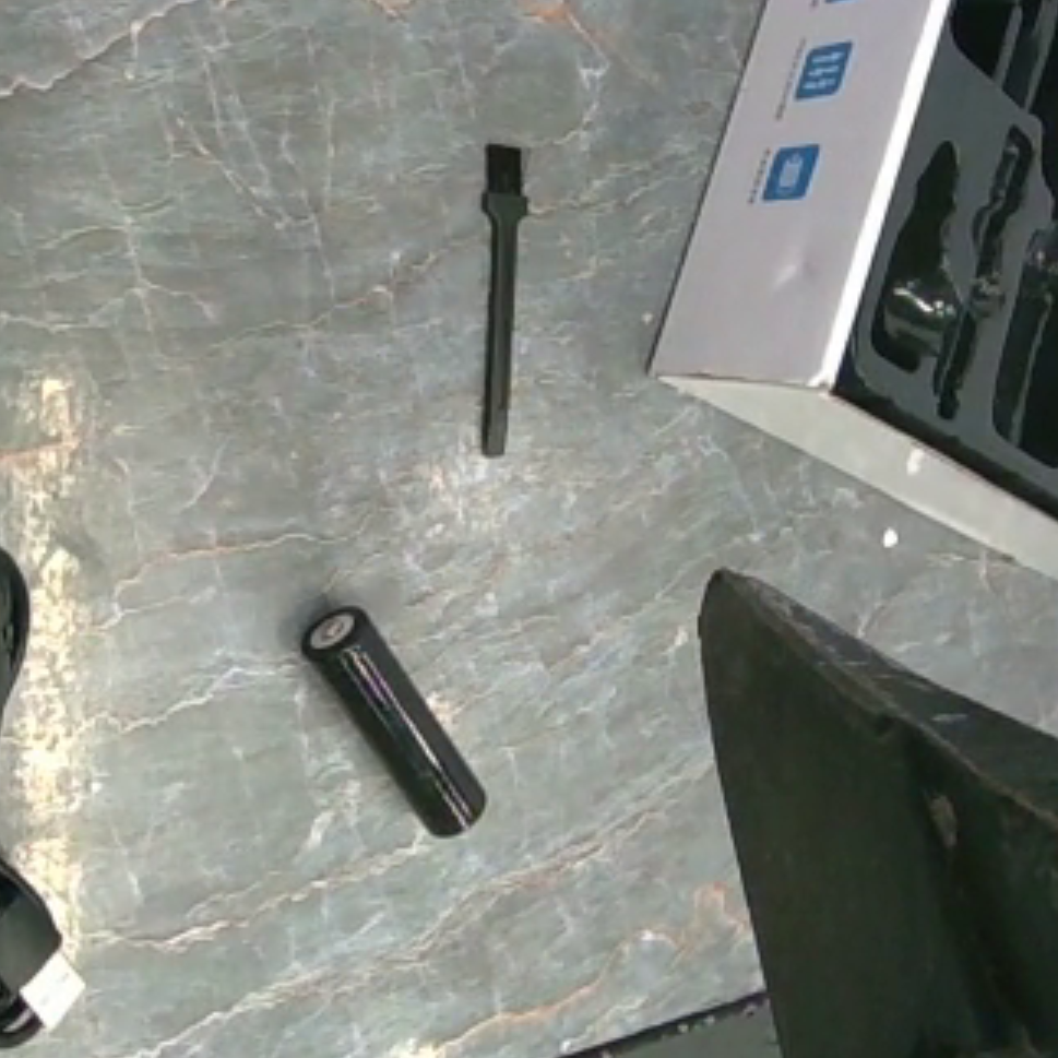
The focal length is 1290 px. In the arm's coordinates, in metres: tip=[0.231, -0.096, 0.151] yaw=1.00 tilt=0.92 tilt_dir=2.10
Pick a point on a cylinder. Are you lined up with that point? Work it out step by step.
Cylinder: pixel (342, 640)
Spot straight below the gripper: (12, 479)
Gap right in the image ≈ 0.073 m
Gap up in the image ≈ -0.042 m
Image right, in the arm's axes = (cos(yaw), sin(yaw)) = (cos(1.00), sin(1.00)) = (0.540, 0.841)
Image up, in the arm's axes = (-sin(yaw), cos(yaw)) = (-0.841, 0.540)
Move = gap right × image right + gap up × image up = 0.073 × (0.540, 0.841) + (-0.042) × (-0.841, 0.540) = (0.075, 0.039) m
Target = tip + move = (0.231, -0.096) + (0.075, 0.039) = (0.306, -0.057) m
Distance to move = √(0.075² + 0.039²) = 0.085 m
Lined up (within 0.02 m)? 0.085 ≥ 0.02, so no
